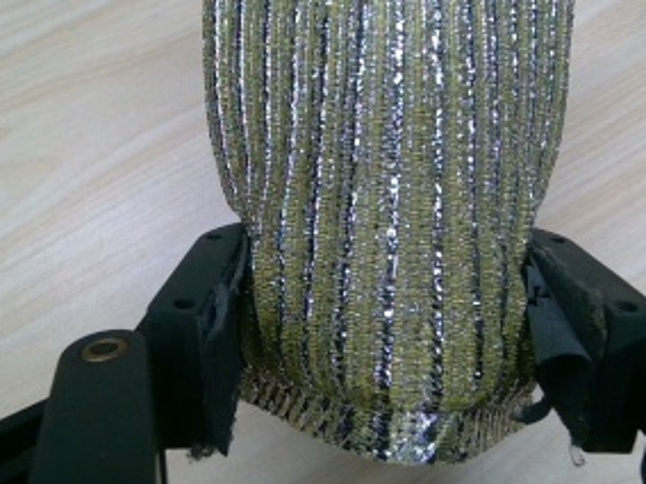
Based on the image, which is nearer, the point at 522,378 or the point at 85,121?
the point at 522,378

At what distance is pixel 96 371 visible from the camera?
6.3cm

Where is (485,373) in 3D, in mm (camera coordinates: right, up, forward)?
(26, -21, 78)

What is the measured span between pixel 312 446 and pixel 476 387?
8.0 centimetres

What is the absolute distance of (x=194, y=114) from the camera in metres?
0.18

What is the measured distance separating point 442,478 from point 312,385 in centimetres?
7.9

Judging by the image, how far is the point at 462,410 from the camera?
0.257ft

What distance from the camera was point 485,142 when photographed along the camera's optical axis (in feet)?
0.25

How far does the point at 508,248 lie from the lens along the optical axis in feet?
0.27

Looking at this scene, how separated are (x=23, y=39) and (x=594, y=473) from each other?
246 mm

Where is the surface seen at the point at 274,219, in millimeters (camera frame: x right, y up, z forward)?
(-8, 4, 85)

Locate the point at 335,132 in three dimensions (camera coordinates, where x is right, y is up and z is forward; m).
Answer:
(0.002, 0.017, 0.078)

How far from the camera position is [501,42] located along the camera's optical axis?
0.250ft

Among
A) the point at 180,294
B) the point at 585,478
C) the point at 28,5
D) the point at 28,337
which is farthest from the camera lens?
the point at 28,5

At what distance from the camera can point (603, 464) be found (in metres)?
0.14

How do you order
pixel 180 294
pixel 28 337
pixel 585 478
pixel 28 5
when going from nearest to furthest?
pixel 180 294 → pixel 585 478 → pixel 28 337 → pixel 28 5

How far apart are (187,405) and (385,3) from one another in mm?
67

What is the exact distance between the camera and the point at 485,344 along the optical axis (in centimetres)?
7.8

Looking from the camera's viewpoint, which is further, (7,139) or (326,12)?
(7,139)

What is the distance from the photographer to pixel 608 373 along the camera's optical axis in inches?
2.70

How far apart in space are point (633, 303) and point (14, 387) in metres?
0.17

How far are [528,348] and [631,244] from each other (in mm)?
94

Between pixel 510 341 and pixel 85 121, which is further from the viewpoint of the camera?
pixel 85 121
